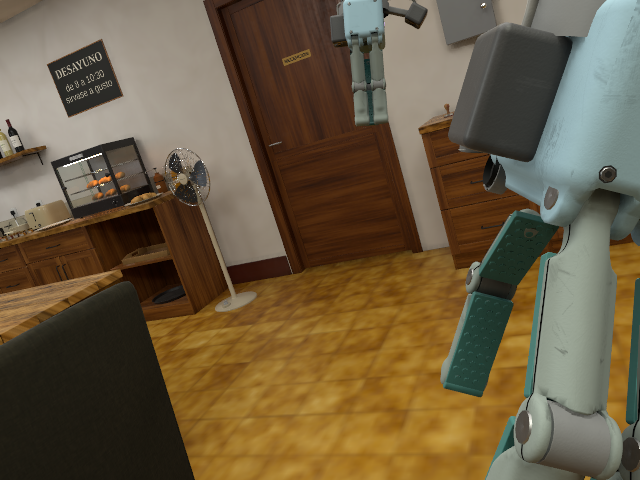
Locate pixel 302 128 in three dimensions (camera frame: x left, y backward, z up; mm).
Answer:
(128, -3880, 817)

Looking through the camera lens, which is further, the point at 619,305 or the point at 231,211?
the point at 231,211

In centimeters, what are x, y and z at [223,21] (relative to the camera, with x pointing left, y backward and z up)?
(69.4, -380.8, 157.1)

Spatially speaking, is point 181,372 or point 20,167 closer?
point 181,372

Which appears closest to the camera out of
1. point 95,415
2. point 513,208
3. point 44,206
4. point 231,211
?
point 95,415

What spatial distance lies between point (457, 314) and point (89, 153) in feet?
9.896

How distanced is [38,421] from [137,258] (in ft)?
10.758

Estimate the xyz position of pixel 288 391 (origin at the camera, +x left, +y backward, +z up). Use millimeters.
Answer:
(144, -2427, -694)

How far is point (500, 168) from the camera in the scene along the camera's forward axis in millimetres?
191

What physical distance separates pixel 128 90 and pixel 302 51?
151.1cm

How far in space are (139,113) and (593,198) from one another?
14.817ft

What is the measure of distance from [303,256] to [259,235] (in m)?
0.391

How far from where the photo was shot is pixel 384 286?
11.013 feet

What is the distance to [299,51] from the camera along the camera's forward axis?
3.702 m

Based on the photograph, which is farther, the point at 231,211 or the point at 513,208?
the point at 231,211

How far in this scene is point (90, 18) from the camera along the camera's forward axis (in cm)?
413.8

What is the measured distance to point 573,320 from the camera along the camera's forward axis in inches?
5.01

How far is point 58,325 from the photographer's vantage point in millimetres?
1020

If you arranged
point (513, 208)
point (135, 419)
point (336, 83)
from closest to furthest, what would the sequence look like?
point (135, 419), point (513, 208), point (336, 83)

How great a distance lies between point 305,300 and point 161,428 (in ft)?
7.616

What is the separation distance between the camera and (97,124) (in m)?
4.446

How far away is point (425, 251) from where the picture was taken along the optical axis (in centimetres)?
378.6

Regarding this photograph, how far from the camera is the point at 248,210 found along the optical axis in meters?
4.203
